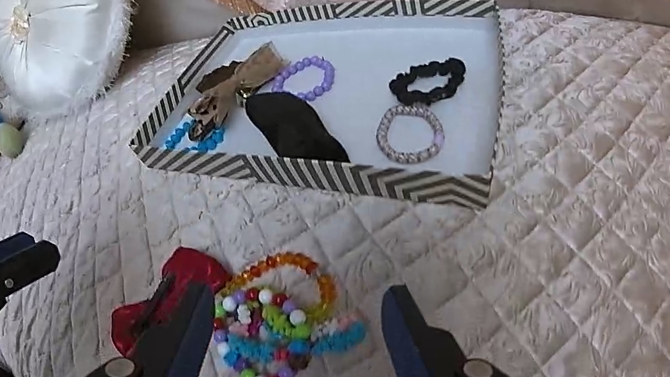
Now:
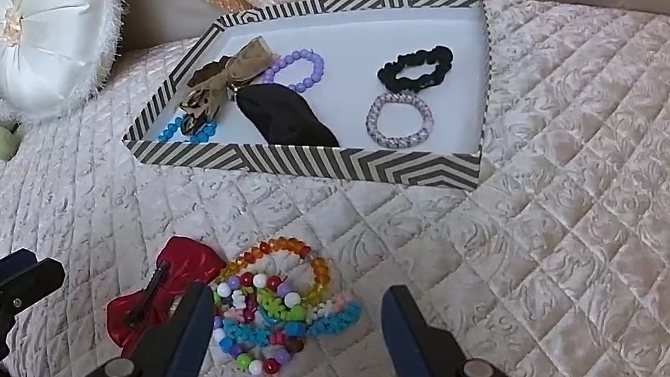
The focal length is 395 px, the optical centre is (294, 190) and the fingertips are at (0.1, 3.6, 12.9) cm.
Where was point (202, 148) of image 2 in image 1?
[209, 157]
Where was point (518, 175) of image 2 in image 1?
[528, 195]
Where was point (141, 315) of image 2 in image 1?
[145, 325]
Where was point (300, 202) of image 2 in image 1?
[307, 215]
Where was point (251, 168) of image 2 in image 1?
[259, 178]
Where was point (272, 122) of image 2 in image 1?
[281, 133]
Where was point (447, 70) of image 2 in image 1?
[459, 83]
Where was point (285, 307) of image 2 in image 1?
[290, 324]
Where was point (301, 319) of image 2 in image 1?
[306, 336]
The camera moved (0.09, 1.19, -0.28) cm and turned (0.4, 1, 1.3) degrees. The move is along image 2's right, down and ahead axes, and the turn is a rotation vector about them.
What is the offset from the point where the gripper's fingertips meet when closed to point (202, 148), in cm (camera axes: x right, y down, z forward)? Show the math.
Same point in image 1: (209, 157)
Lens distortion: small
Corrected for the turn = (209, 157) rotated by (-0.4, -1, -1.3) degrees = (201, 162)
Disparity in y = 162 - 148 = 14 px
Pixels from centre = 162 - 190 = -28 px
Depth = (focal length · move down - pixels from centre · move ahead) / disparity = (395 · 1.19 - (-28) · (-0.28)) / 14 = (470.05 - 7.84) / 14 = 462.21 / 14 = 33.0 cm
Right of the camera ≈ -7.9 cm
Down from the camera ≈ -3.6 cm
From the fingertips = (right, down, depth) - fingertips = (-7.9, -3.6, 33.0) - (0.1, 3.6, 12.9) = (-8.0, -7.2, 20.1) cm
Would the fingertips close on that exact spot? no
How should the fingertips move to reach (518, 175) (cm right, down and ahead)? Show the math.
Same point in image 1: (528, 195)
Lens distortion: too large to triangulate
Depth ≈ 24.0 cm
Right of the camera ≈ 15.4 cm
Down from the camera ≈ -1.1 cm
From the fingertips = (right, down, depth) - fingertips = (15.4, -1.1, 24.0) - (0.1, 3.6, 12.9) = (15.3, -4.7, 11.1) cm
Would the fingertips close on that exact spot? no
